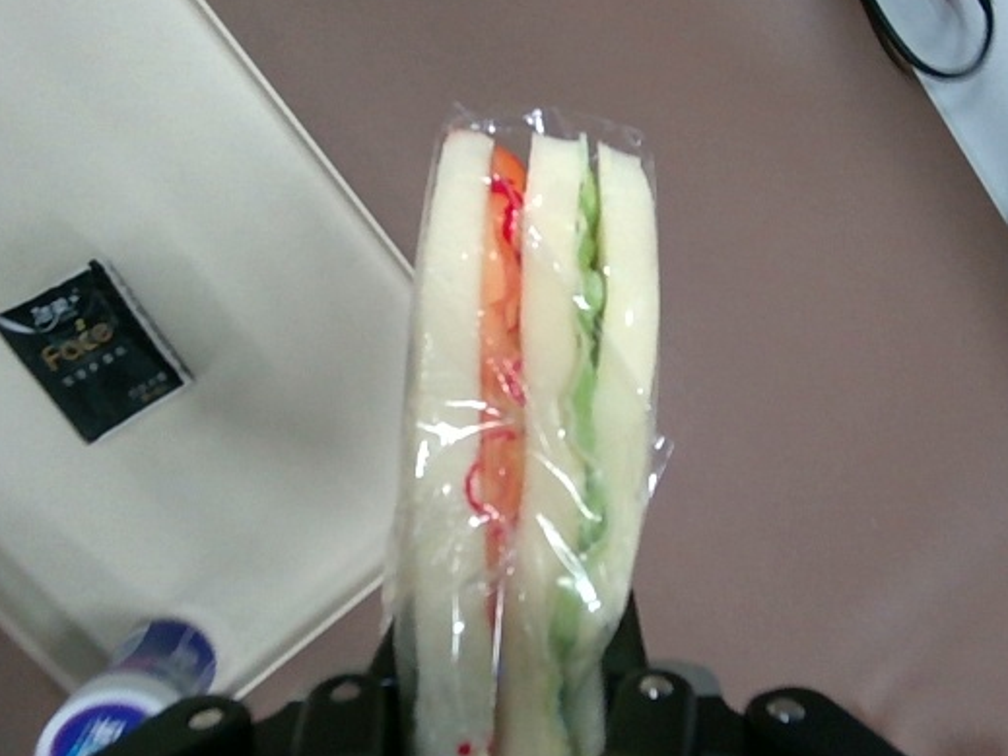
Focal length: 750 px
Question: is the small black packet over 30 millimeters wide
Answer: yes

